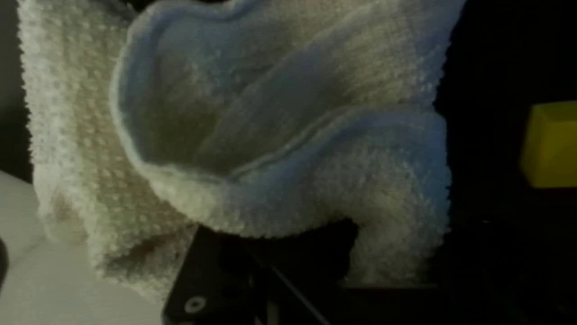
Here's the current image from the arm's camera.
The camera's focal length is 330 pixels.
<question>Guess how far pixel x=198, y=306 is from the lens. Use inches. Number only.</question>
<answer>3.2</answer>
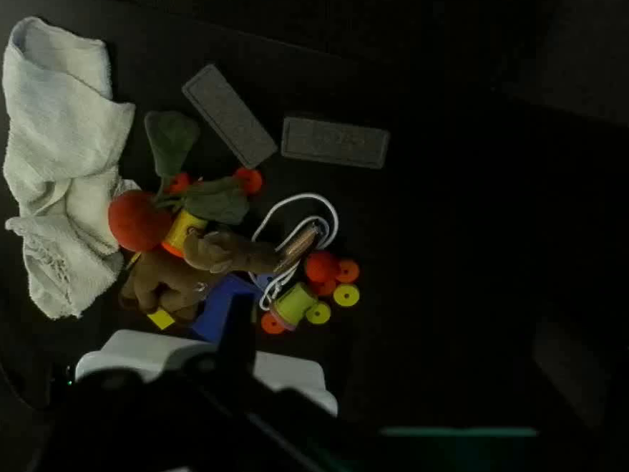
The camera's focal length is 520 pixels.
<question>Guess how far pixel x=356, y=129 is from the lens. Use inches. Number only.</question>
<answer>24.6</answer>
